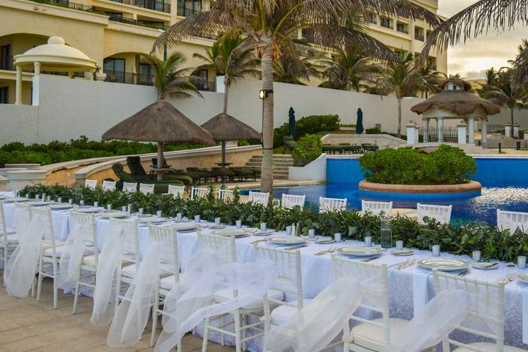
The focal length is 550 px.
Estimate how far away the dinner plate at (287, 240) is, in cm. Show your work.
Edge pixels: (267, 240), (307, 241)
Actual size ≈ 39.8 cm
Size in the image = √((307 - 267)² + (241 - 240)²) = 40 px
Depth = focal length · actual size / size in the image = 550 · 39.8 / 40 = 547.2 cm
